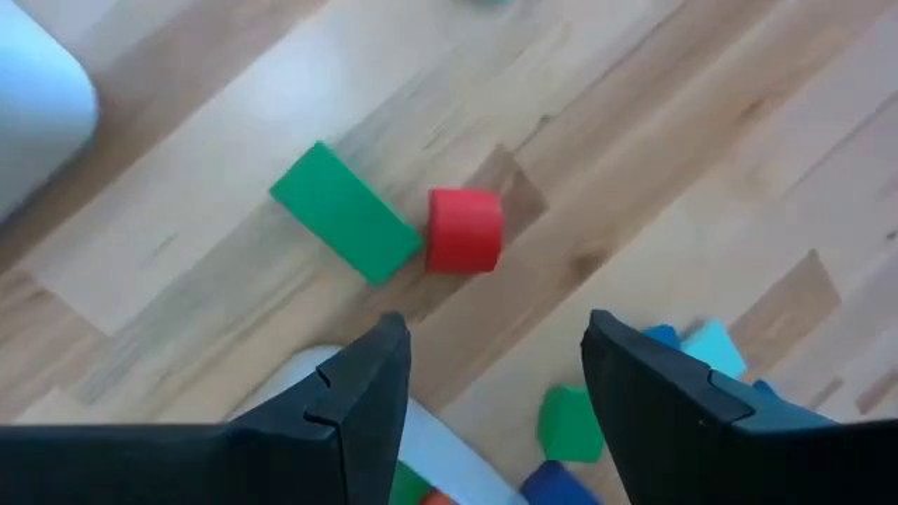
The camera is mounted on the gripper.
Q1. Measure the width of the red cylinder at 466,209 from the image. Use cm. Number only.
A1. 3.1

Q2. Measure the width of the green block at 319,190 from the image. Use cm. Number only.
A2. 2.8

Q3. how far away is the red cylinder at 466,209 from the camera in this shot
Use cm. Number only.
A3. 19.6

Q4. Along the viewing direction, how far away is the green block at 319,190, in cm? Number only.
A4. 18.4

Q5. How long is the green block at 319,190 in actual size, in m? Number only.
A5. 0.059

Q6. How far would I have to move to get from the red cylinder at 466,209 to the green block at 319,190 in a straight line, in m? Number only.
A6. 0.062

